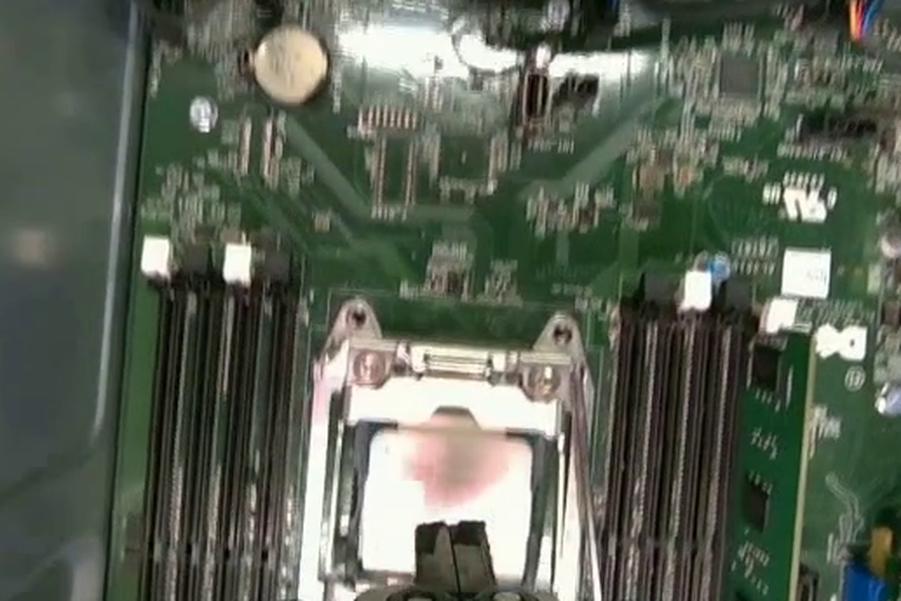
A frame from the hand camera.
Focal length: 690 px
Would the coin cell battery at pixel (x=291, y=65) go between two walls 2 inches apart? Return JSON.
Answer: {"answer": true}
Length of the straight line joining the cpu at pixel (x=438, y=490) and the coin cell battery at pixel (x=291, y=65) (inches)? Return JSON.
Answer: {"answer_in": 4.7}
